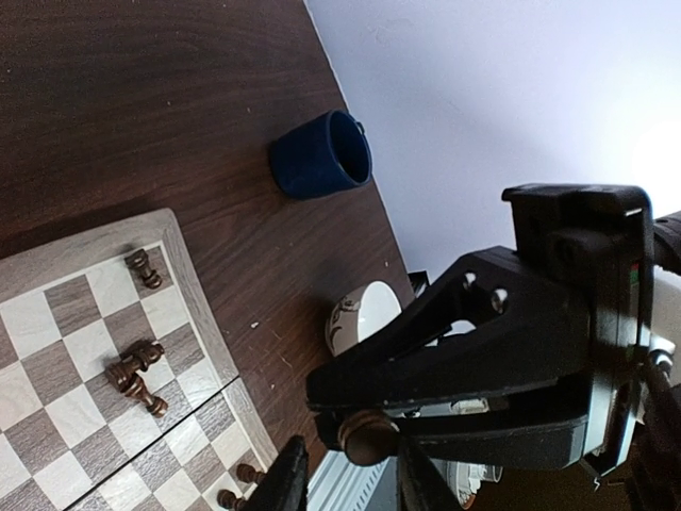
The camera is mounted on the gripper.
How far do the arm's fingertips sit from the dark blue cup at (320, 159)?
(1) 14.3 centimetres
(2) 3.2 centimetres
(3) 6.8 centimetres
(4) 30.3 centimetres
(4) 30.3 centimetres

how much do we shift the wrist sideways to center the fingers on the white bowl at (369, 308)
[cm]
right 1.8 centimetres

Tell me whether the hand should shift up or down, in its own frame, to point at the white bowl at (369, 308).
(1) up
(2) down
(2) down

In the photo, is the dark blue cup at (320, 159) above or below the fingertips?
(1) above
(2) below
(1) above

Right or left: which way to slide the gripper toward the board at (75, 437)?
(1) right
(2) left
(2) left

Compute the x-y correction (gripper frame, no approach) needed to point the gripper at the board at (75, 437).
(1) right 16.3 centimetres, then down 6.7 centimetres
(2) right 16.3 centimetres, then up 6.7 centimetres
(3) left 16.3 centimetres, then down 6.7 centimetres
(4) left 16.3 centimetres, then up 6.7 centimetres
(3) left 16.3 centimetres, then down 6.7 centimetres

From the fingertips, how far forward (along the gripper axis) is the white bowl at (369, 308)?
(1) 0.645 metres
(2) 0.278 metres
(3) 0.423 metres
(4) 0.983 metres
(2) 0.278 metres

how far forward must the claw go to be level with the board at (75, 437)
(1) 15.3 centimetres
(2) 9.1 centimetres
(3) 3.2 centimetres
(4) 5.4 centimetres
(3) 3.2 centimetres

